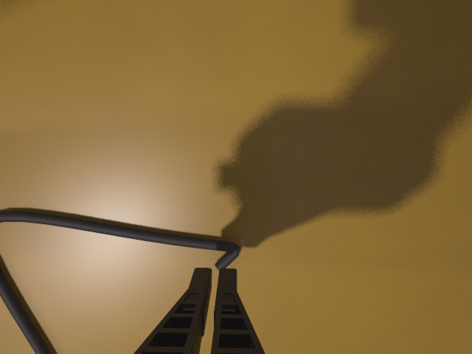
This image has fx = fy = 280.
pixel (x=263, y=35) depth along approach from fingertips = 1.3 in.
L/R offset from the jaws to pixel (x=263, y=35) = Right: 1.1 in.
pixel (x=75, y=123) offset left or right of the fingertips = Left: 3.5 in.
